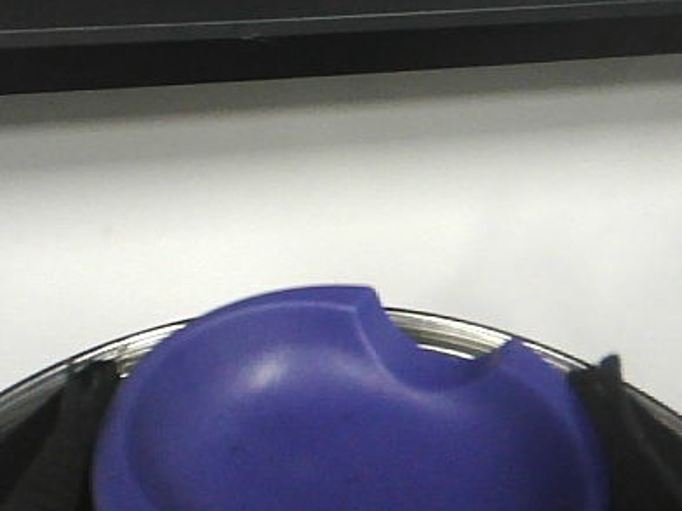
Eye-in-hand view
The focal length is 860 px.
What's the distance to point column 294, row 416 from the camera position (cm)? Point column 294, row 416 sits about 11.0 centimeters away.
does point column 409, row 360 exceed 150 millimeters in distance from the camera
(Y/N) N
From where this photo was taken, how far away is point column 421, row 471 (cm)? 10.5 centimeters or so.
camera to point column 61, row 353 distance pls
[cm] About 39.7 centimeters from the camera.
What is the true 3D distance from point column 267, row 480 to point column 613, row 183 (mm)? Approximately 372 millimeters.
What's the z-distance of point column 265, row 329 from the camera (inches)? 4.6 inches, roughly.
